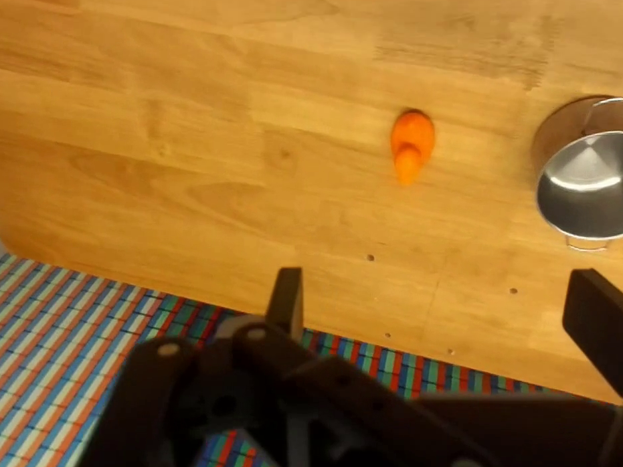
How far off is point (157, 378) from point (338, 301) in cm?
52.4

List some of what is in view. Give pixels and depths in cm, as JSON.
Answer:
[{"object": "pot", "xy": [608, 184], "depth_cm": 40.8}, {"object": "duck", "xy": [414, 136], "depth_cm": 41.5}]

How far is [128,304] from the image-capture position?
105.6cm

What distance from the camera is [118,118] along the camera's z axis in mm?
526

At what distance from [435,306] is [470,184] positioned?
17.7cm

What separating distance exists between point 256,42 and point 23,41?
0.803 ft

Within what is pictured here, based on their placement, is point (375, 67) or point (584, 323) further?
point (375, 67)

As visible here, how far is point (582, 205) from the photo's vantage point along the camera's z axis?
1.330 ft

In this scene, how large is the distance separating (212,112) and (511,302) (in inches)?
14.95

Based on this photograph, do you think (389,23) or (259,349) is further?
(389,23)

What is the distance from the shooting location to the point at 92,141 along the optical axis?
0.557 m

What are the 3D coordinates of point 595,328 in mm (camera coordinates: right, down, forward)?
(82, 28, 137)

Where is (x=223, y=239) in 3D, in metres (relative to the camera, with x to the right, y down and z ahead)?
(-0.105, 0.008, 0.601)

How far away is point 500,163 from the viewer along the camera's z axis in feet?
1.425

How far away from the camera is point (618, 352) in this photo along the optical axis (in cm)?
12.6

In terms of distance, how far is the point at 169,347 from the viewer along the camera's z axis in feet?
0.355

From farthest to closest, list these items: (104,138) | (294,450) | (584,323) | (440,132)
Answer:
(104,138) > (440,132) > (584,323) > (294,450)

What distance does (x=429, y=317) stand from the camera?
59.1cm
